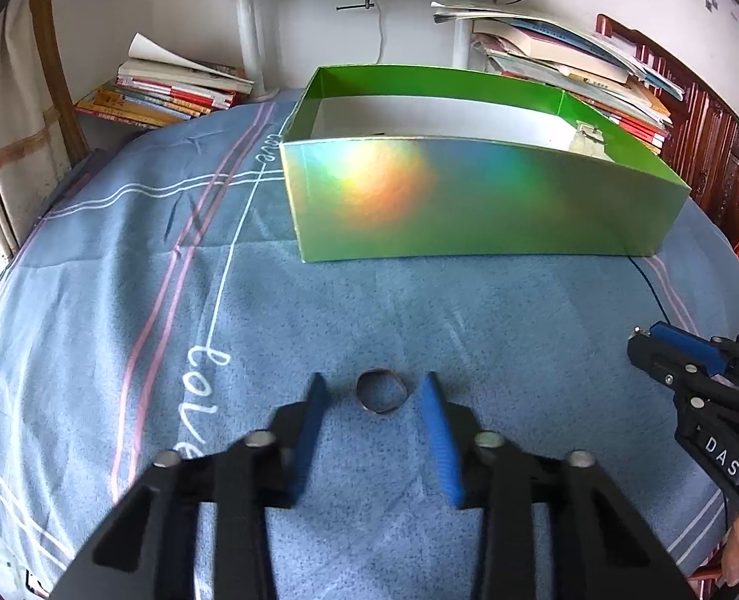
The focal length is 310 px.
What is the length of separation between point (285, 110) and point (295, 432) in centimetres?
39.4

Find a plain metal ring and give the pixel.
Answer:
(380, 397)

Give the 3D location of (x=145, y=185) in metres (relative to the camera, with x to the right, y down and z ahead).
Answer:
(-0.236, -0.121, 0.253)

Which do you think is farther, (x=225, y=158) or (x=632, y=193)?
(x=225, y=158)

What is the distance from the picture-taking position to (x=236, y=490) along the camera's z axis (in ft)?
0.185

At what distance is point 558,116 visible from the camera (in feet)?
0.902

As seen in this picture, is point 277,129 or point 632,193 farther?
point 277,129

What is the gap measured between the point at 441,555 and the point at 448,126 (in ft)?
1.159

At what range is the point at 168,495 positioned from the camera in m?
0.052

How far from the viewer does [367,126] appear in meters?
0.291

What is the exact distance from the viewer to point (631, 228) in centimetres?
15.8

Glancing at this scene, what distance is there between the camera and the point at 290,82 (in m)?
0.476

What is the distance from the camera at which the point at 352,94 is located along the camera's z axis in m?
0.266

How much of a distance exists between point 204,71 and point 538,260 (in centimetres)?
49.2

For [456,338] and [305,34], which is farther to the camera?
[305,34]

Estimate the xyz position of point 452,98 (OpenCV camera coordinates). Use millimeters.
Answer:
(86, -210, 270)

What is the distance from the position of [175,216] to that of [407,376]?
21.9 centimetres

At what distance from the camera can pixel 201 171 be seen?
0.854 feet

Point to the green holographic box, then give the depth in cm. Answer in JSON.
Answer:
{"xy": [475, 202], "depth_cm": 14.5}
